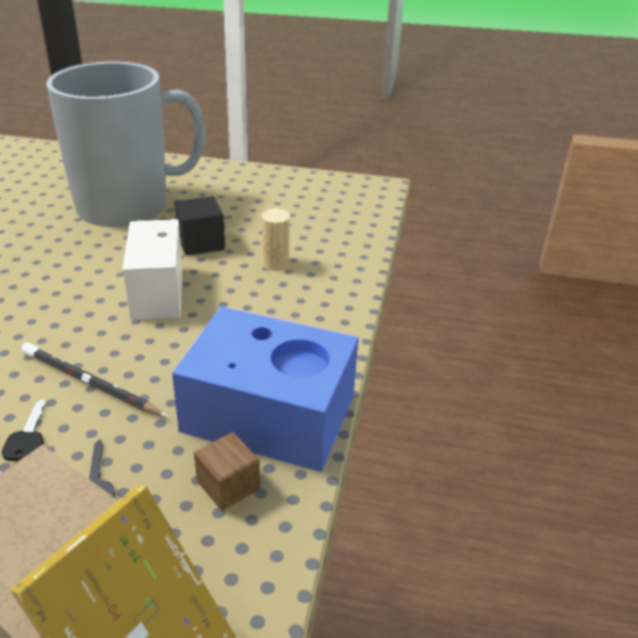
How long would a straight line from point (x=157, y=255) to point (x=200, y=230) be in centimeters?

8.3cm.

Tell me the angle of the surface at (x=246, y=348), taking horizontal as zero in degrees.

0°.

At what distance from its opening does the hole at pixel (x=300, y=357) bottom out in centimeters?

1.0cm.

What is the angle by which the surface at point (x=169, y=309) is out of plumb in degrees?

0°.

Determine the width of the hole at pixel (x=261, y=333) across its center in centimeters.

1.3cm.

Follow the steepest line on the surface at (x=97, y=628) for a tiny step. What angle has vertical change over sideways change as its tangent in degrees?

55°.

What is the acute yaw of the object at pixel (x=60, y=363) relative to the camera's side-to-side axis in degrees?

29°.

